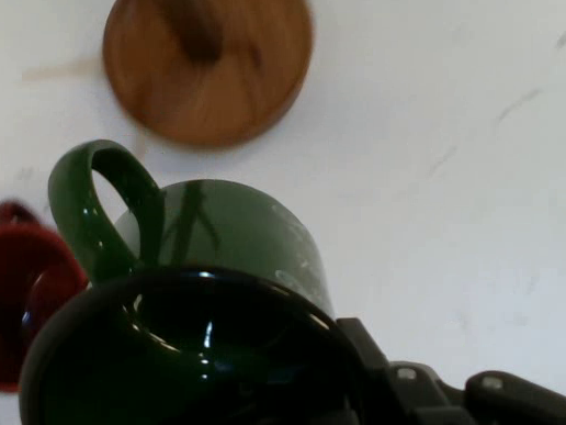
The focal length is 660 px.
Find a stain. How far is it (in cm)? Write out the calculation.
Pixel: (89, 66)
Edges: (21, 73), (102, 66)
Apparent size = √((102 - 21)² + (73 - 66)²) = 81 px
Real size ≈ 6.6 cm
Depth = focal length · real size / apparent size = 660 · 6.6 / 81 = 53.8 cm
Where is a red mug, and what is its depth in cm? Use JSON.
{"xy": [13, 273], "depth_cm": 44.4}
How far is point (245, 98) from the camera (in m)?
0.455
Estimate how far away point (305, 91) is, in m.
0.457
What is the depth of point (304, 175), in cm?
44.6
